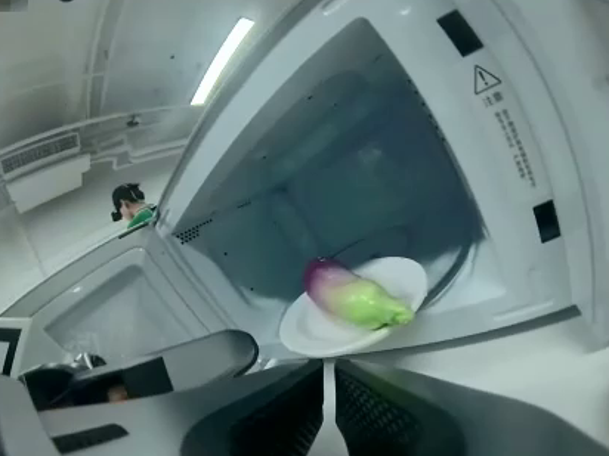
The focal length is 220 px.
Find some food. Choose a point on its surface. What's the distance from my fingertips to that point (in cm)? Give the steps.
Where the fingertips would meet: at (313, 360), depth ≈ 10.7 cm
Food: at (346, 295), depth ≈ 12.3 cm
Forward = object depth − fingertip depth = 12.3 − 10.7 = 1.6 cm
Right of the fingertips ≈ 1.8 cm
Down from the fingertips ≈ -3.0 cm
Total distance = √(forward² + right² + down²) = √(1.6² + 1.8² + (-3.0)²) = 3.8 cm
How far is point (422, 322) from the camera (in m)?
0.150
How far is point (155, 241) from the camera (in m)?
0.225
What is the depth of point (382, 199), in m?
0.364
